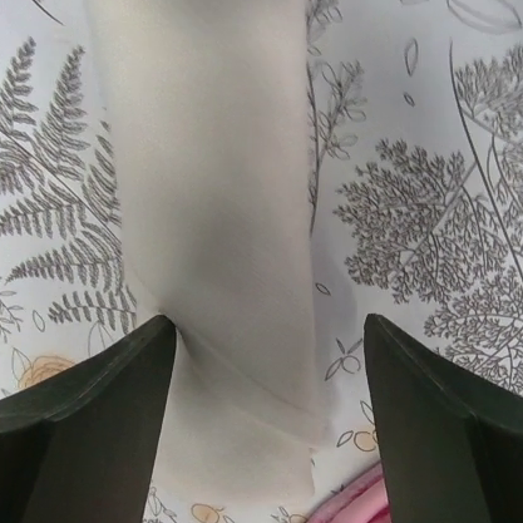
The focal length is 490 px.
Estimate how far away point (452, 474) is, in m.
0.078
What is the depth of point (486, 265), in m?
0.150
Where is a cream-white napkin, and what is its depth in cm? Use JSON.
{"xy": [201, 36], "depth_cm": 12.6}
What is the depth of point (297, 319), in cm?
14.8
